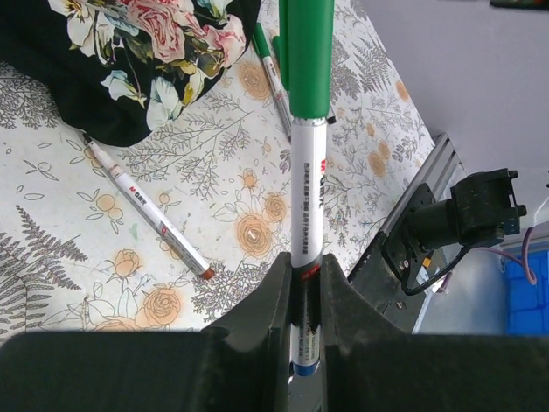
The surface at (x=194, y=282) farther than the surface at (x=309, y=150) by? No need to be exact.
20 cm
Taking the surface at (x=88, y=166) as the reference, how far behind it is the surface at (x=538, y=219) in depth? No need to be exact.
13 cm
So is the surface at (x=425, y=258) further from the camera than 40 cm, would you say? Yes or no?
yes
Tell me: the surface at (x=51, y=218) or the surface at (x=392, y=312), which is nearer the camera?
the surface at (x=51, y=218)
